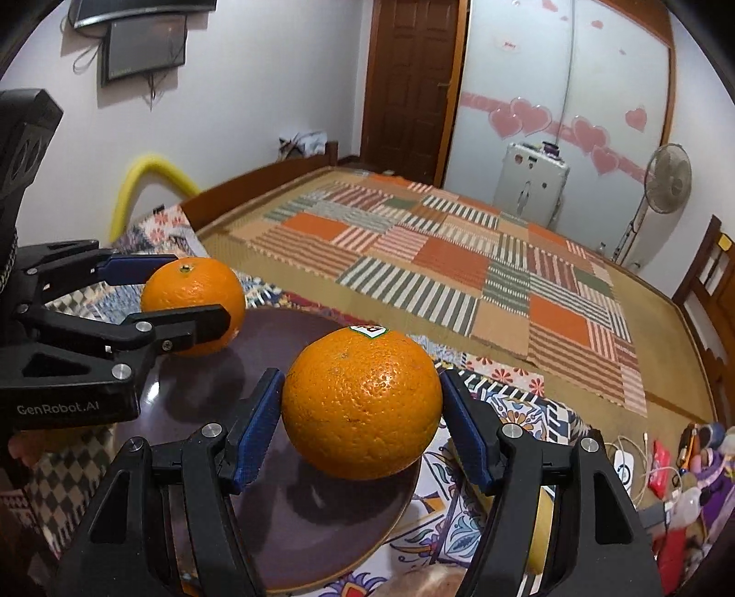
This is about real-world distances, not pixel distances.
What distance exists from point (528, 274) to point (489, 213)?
39.8 cm

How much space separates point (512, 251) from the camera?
0.77m

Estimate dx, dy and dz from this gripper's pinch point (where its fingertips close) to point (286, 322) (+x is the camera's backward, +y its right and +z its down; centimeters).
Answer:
(-8.0, -5.6, -2.3)

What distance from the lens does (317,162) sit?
1136 millimetres

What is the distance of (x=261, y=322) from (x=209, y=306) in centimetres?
8.8

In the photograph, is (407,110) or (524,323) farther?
(407,110)

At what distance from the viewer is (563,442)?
15.9cm

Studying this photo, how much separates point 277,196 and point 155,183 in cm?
68.3

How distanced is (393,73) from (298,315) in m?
2.71

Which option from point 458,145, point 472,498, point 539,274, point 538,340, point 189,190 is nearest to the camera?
point 472,498

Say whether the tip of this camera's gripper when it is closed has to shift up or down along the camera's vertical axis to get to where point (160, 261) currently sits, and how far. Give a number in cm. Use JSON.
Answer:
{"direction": "up", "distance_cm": 6.4}

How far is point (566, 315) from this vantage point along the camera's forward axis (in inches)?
22.33

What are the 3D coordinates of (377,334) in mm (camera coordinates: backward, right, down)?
(-109, 7, 11)

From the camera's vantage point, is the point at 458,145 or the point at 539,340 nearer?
the point at 539,340

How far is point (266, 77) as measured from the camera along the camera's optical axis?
4.112 feet

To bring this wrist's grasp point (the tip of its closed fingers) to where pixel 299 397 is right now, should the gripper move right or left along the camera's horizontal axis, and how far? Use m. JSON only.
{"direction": "left", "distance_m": 0.022}

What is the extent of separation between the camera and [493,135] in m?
1.47

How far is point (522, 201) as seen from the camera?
1316 millimetres

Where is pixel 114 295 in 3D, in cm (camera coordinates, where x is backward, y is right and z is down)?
(-24.2, -28.8, -1.1)

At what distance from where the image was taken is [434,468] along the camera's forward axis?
15.4cm

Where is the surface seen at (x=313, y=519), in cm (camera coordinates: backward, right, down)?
(-11.6, -2.4, 11.1)

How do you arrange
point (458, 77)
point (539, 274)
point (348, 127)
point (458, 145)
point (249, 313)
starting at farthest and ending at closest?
point (348, 127), point (458, 145), point (458, 77), point (539, 274), point (249, 313)

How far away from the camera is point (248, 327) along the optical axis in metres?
0.20

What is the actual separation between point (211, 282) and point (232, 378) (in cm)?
7.8

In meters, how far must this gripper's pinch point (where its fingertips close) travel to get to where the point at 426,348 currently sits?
0.36

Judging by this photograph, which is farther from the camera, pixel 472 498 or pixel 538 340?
pixel 538 340

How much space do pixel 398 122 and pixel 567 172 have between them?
1.63m
